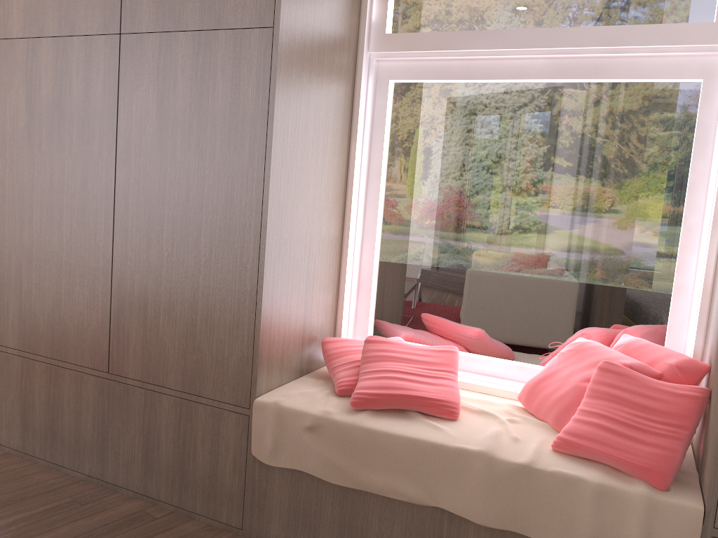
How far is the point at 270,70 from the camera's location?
2081mm

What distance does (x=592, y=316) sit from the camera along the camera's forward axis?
7.86 ft

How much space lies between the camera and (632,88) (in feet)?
7.48

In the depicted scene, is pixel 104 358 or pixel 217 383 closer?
pixel 217 383

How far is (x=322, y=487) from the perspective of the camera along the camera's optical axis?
2113 mm

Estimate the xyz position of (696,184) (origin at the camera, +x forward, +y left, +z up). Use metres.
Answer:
(2.20, -1.19, 0.30)

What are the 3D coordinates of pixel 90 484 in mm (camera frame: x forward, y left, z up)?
(2561, 1107, -888)

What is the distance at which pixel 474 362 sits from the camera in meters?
2.58

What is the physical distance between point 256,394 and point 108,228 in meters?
0.90

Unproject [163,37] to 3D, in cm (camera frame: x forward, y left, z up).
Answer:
(226, 71, 84)

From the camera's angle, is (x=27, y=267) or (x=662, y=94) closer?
(x=662, y=94)

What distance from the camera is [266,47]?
82.0 inches

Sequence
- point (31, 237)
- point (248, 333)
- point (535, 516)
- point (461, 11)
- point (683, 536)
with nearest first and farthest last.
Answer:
1. point (683, 536)
2. point (535, 516)
3. point (248, 333)
4. point (461, 11)
5. point (31, 237)

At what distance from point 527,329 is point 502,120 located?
843 millimetres

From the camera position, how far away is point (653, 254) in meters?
2.29

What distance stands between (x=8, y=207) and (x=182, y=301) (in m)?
1.00

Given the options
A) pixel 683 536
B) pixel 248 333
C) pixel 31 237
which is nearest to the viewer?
pixel 683 536

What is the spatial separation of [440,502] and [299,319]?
2.86 feet

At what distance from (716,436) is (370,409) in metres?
1.03

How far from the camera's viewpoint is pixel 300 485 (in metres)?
2.15

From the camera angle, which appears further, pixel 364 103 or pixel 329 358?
pixel 364 103

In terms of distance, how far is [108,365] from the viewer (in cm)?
249

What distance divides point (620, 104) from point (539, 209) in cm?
48
